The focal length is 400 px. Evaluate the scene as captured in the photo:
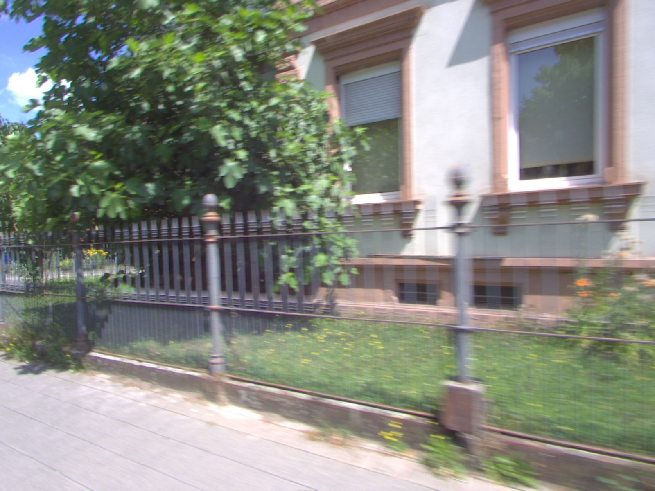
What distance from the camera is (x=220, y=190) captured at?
4.41m

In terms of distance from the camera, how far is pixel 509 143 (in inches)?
208

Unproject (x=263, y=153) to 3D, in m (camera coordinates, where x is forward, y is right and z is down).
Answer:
(4.45, -0.71, -0.98)

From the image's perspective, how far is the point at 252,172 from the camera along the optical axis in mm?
4244

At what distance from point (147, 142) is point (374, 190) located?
3.67 metres

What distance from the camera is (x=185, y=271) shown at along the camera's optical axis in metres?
7.77

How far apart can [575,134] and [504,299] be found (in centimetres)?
215

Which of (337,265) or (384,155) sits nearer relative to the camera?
(337,265)

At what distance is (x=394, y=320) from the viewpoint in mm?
5874

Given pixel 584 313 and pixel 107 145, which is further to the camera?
pixel 584 313

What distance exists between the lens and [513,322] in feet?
16.9

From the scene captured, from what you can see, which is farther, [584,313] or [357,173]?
[357,173]

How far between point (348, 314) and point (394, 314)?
2.39 ft

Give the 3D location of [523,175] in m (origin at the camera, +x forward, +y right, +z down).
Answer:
(5.41, 2.54, -0.88)

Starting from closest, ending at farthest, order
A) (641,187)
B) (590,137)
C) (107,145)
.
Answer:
(107,145) → (641,187) → (590,137)

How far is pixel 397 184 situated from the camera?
635 centimetres

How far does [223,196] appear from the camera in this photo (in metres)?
4.34

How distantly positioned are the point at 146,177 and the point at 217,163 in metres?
0.85

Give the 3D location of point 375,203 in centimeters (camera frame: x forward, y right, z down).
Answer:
(588, 69, -58)

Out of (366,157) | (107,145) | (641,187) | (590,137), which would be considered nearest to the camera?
(107,145)

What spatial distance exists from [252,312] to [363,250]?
2.06 metres

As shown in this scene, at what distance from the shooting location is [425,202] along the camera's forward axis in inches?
228

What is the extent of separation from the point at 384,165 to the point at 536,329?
311cm
